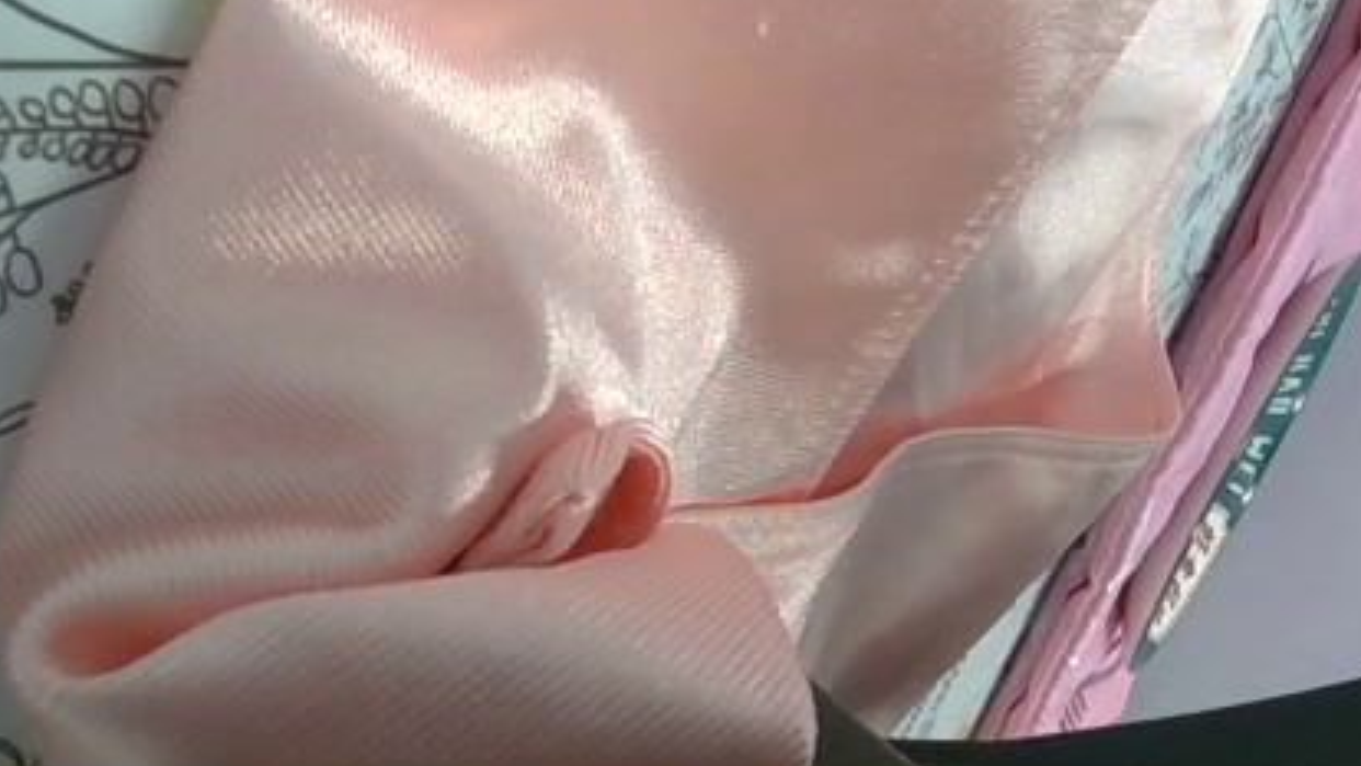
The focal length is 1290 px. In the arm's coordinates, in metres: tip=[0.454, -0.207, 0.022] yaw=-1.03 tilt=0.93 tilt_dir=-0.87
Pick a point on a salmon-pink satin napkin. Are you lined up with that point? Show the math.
Salmon-pink satin napkin: at (616, 323)
Spot straight below the gripper: (640, 545)
Error right in the picture ≈ -0.019 m
Error up in the picture ≈ 0.052 m
Picture right, in the arm's axes = (cos(yaw), sin(yaw)) = (cos(-1.03), sin(-1.03)) = (0.515, -0.857)
Picture up, in the arm's axes = (-sin(yaw), cos(yaw)) = (0.857, 0.515)
Move = error right × picture right + error up × picture up = -0.019 × (0.515, -0.857) + 0.052 × (0.857, 0.515) = (0.035, 0.043) m
Target = tip + move = (0.454, -0.207) + (0.035, 0.043) = (0.489, -0.164) m
Length of the move = √(0.035² + 0.043²) = 0.055 m
Lined up (within 0.02 m)? 0.055 ≥ 0.02, so no
